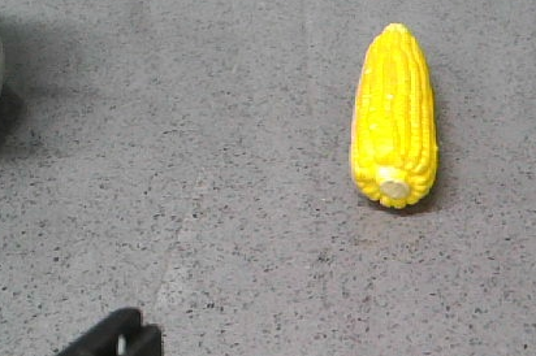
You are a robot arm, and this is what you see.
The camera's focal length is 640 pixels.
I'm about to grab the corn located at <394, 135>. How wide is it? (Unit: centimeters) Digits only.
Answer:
4.8
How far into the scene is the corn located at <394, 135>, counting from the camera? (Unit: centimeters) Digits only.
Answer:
35.9
